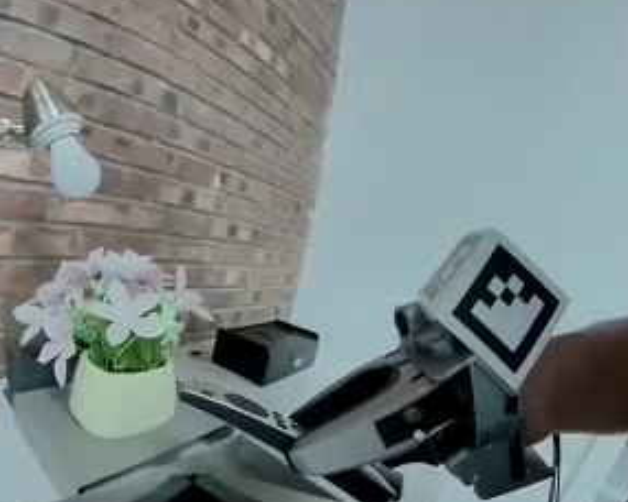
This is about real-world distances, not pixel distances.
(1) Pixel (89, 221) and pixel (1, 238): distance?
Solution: 6.0 in.
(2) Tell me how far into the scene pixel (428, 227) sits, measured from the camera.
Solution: 43.7 in.
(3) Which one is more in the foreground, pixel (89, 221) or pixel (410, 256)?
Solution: Pixel (89, 221).
